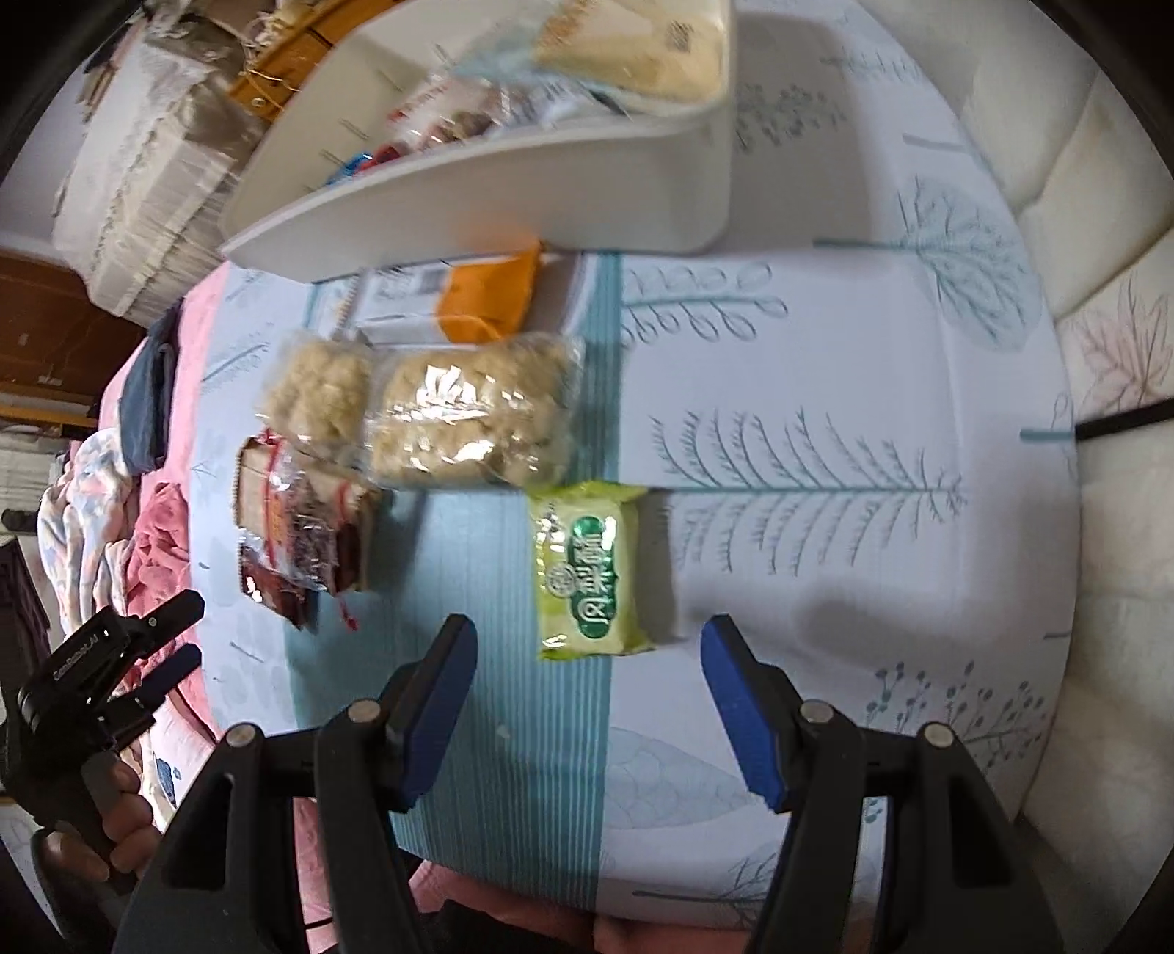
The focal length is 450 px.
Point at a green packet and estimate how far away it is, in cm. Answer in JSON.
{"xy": [591, 577], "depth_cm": 16.3}
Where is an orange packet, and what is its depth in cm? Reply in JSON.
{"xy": [487, 301], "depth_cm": 18.2}
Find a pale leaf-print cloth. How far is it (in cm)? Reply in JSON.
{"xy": [843, 439], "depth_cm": 15.2}
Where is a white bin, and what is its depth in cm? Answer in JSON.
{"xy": [513, 183], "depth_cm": 12.8}
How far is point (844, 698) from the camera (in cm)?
14.8
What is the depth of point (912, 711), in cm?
13.7
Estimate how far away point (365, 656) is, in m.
0.223
